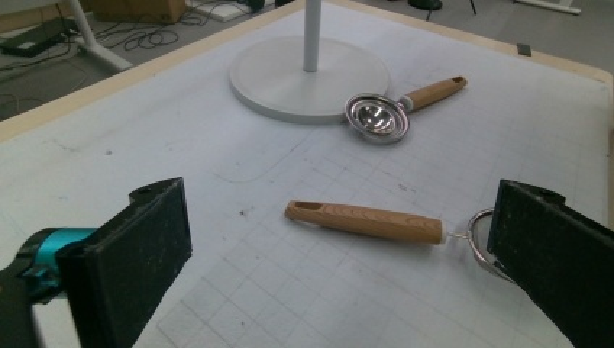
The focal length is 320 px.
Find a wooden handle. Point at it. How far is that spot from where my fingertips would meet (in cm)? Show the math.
Where the fingertips would meet: pixel (334, 194), depth: about 11.4 cm
Wooden handle: pixel (375, 222), depth: about 23.6 cm
Ahead = object depth - fingertip depth = 23.6 - 11.4 = 12.2 cm
Right of the fingertips: about 4.2 cm
Down from the fingertips: about 2.9 cm
Straight-line distance = sqrt(ahead^2 + right^2 + down^2) = sqrt(12.2^2 + 4.2^2 + 2.9^2) = 13.2 cm
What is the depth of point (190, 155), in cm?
30.7
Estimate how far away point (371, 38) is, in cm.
51.8
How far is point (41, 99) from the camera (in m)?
1.39
